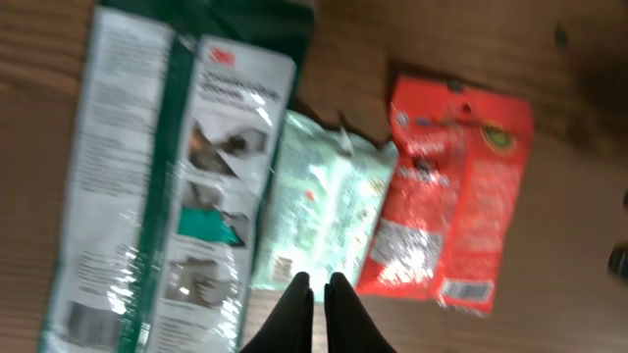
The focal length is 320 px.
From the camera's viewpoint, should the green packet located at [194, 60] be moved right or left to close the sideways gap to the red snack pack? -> right
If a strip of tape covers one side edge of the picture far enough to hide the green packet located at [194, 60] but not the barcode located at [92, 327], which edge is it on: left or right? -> right
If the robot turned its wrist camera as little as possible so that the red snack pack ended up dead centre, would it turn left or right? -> right
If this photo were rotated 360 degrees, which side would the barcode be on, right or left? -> left
